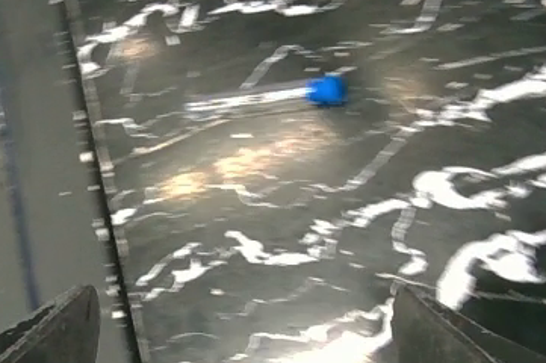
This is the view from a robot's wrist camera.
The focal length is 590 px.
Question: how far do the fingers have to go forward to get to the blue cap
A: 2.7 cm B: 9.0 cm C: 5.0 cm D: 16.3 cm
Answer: D

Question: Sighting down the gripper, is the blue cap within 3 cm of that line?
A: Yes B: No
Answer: B

